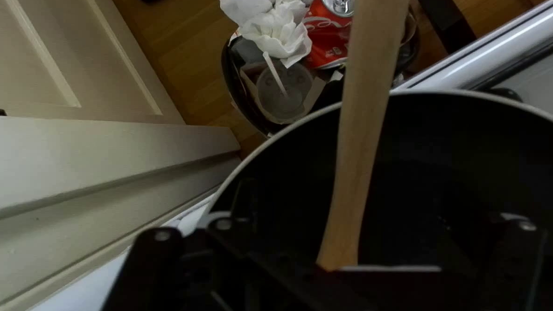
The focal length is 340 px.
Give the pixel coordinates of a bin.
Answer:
(237, 97)

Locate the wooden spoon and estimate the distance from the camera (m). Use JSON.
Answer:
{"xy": [361, 125], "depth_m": 0.159}

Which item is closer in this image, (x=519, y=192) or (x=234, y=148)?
(x=519, y=192)

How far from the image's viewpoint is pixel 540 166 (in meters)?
0.181

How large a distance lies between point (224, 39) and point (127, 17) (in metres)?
0.354

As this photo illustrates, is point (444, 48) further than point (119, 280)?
Yes

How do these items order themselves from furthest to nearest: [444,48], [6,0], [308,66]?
[444,48] > [6,0] > [308,66]

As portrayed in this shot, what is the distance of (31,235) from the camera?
1.013ft

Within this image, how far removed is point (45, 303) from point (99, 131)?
1.010 feet

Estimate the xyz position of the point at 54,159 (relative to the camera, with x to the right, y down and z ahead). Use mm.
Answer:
(-225, 4, 352)

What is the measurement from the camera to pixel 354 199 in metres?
0.171

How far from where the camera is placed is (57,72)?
0.689 meters

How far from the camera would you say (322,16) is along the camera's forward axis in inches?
17.42

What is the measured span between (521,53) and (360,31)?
0.153 metres

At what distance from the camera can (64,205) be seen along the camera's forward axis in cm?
35.9

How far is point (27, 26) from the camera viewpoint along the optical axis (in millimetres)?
678

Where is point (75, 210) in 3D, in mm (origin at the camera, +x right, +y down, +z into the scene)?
(-214, 59, 369)

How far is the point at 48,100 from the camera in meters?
0.621

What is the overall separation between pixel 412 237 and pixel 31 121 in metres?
0.370

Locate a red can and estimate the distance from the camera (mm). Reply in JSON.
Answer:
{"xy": [324, 34], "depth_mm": 461}
